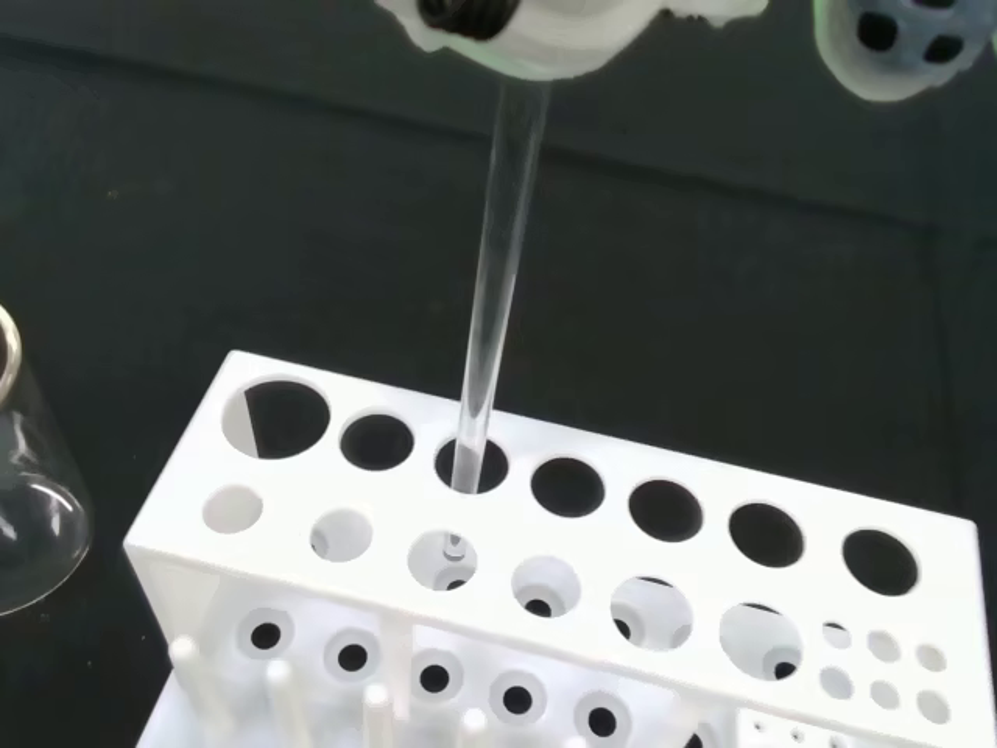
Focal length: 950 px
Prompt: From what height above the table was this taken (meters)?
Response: The camera is at 0.323 m.

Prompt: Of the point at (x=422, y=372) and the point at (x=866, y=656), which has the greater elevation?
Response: The point at (x=866, y=656) is higher.

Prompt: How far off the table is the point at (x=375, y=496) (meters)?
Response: Its height is 0.088 m.

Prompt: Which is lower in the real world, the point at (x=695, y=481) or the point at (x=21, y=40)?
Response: It's the point at (x=21, y=40).

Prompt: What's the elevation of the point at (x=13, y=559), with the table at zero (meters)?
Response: It's 0.032 m up.

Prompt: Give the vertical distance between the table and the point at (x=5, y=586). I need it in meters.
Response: It's 0.020 m up.

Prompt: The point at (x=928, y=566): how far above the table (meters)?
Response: Its height is 0.087 m.

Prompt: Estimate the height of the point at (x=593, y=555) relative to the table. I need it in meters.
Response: Its height is 0.088 m.

